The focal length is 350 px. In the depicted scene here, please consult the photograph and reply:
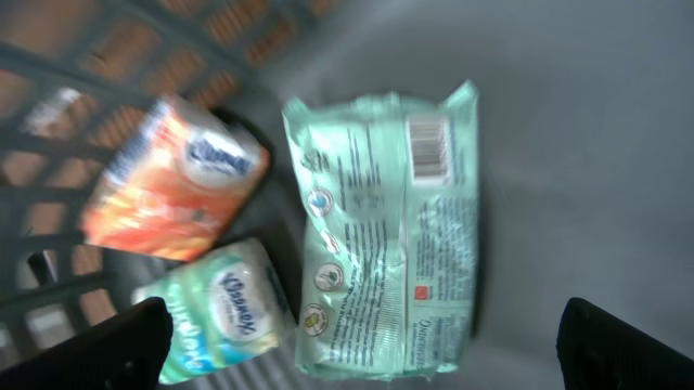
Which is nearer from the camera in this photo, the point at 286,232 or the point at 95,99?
the point at 95,99

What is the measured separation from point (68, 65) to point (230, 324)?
0.118 m

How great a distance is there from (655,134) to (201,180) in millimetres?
185

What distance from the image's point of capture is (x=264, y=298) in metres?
0.163

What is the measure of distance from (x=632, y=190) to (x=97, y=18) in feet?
0.653

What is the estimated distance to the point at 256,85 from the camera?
17.2 centimetres

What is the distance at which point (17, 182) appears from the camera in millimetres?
145

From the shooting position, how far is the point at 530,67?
14.7 cm

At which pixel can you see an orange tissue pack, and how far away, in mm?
(174, 178), 147 mm

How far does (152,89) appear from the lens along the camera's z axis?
142 millimetres

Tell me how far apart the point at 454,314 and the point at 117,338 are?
10.9 cm

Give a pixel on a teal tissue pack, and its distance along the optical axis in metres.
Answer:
(222, 309), 0.161 metres

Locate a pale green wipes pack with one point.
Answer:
[392,226]

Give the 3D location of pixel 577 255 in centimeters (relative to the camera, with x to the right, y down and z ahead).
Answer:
(9.5, 2.5, 14.5)

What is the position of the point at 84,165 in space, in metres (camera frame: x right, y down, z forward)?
(-0.119, -0.014, 0.157)

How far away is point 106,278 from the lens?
7.75 inches

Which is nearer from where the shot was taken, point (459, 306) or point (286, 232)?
point (459, 306)

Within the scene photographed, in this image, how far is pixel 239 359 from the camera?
162 millimetres

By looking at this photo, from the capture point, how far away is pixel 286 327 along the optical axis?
16.8 centimetres

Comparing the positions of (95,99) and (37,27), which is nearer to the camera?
(37,27)
